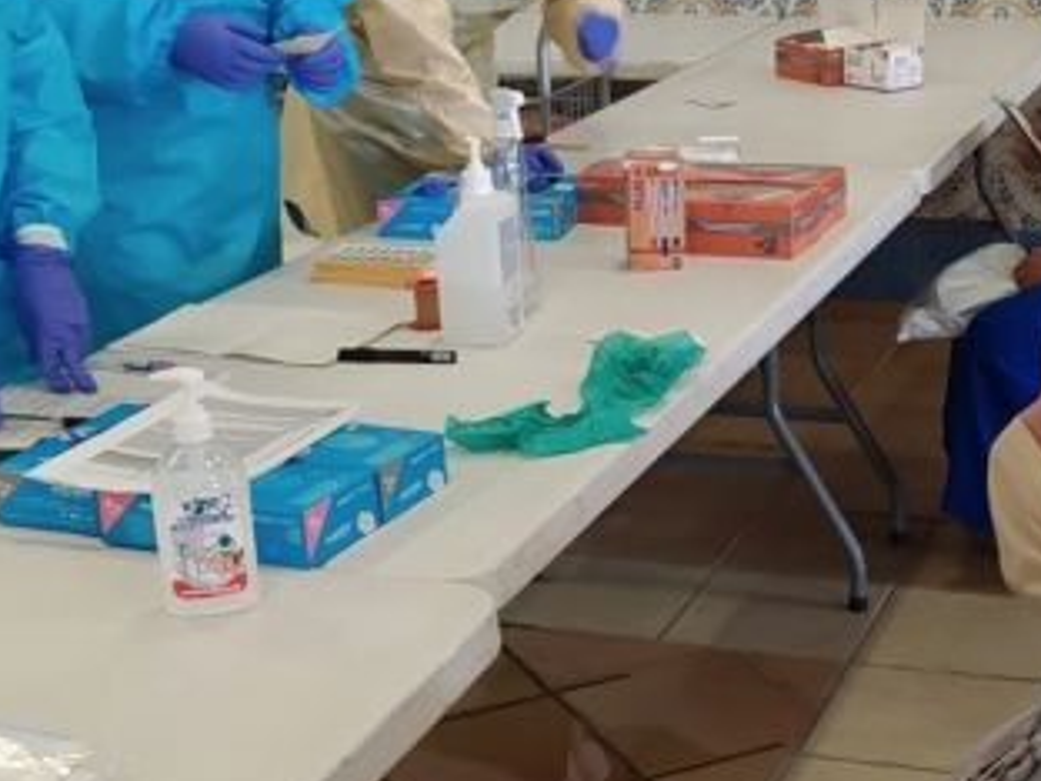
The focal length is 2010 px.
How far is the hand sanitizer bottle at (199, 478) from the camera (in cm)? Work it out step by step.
Endpoints: (188, 373), (211, 610)
Real size ≈ 17.6 cm
Apparent size = sqrt((211 - 188)^2 + (610 - 373)^2) = 238 px
Depth = focal length * real size / apparent size = 2010 * 17.6 / 238 = 148.6 cm
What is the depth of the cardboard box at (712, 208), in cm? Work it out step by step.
Endpoints: (576, 203), (843, 214)
Real size ≈ 33.8 cm
Apparent size = sqrt((843 - 576)^2 + (214 - 203)^2) = 267 px
Depth = focal length * real size / apparent size = 2010 * 33.8 / 267 = 254.4 cm
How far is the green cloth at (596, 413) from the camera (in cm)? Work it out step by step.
Endpoints: (465, 453), (690, 333)
Real size ≈ 24.1 cm
Apparent size = sqrt((690 - 465)^2 + (453 - 333)^2) = 255 px
Depth = focal length * real size / apparent size = 2010 * 24.1 / 255 = 190.0 cm
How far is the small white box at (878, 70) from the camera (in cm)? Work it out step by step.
Endpoints: (843, 67), (924, 67)
Real size ≈ 14.3 cm
Apparent size = 924 - 843 = 81 px
Depth = focal length * real size / apparent size = 2010 * 14.3 / 81 = 354.9 cm
